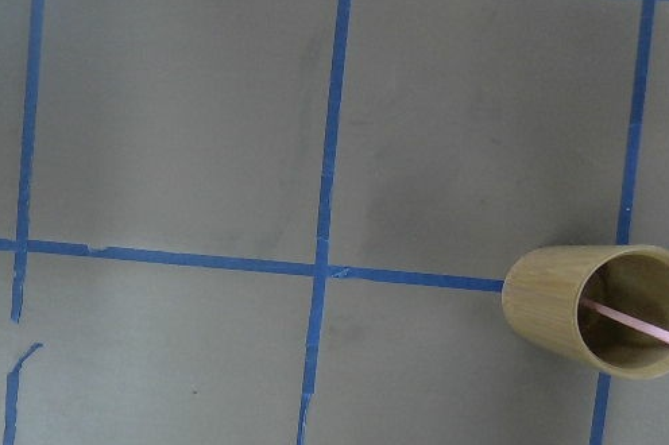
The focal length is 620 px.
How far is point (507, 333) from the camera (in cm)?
50.5
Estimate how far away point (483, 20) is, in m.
0.487
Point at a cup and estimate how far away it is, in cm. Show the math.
Pixel: (644, 282)
Edge pixels: (603, 246), (603, 371)
Size in the image = 371 − 246 = 125 px
Physical size ≈ 7.8 cm
Distance = focal length × physical size / size in the image = 620 × 7.8 / 125 = 38.7 cm
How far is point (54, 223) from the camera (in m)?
0.508
